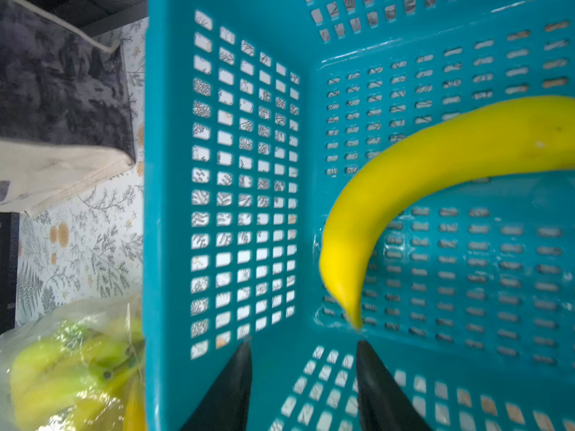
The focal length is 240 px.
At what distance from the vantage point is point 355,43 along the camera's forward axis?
0.549 feet

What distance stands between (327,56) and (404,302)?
174 millimetres

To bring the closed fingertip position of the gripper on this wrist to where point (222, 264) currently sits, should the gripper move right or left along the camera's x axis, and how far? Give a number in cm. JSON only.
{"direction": "left", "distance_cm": 4.2}

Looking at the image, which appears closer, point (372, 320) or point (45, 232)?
point (372, 320)

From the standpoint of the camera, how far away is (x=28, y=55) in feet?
0.87

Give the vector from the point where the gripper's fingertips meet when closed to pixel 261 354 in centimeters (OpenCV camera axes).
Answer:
(-2.2, 3.0, 5.8)

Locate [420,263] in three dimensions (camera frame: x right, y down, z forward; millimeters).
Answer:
(86, 29, 151)

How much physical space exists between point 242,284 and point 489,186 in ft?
0.51

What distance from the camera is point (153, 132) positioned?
11.8 cm

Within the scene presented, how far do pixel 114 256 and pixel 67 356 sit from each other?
12.8 cm

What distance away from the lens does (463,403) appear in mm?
121

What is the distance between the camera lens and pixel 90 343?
24.8cm

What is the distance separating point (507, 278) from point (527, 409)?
0.06 meters

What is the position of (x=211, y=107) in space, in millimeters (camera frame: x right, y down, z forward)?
(-40, -54, 134)

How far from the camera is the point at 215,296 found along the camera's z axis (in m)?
0.14

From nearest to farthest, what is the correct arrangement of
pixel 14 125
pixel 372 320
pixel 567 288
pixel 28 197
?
1. pixel 567 288
2. pixel 372 320
3. pixel 14 125
4. pixel 28 197

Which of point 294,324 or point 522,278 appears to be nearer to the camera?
point 522,278

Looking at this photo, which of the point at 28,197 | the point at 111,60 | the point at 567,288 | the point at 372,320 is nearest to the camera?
the point at 567,288

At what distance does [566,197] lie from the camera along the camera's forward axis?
11.8 centimetres

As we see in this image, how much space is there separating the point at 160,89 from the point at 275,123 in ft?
0.24

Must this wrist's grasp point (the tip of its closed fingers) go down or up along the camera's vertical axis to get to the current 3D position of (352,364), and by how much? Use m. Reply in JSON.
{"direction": "down", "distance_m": 0.034}

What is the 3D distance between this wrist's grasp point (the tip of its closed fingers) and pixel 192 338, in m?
0.06

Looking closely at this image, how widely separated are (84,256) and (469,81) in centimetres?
50.7

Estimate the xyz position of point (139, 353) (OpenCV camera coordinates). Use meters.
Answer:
(-0.159, 0.139, 0.268)

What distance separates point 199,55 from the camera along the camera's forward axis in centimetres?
12.8

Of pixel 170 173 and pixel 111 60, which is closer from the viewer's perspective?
pixel 170 173

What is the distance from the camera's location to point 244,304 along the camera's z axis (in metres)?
0.15
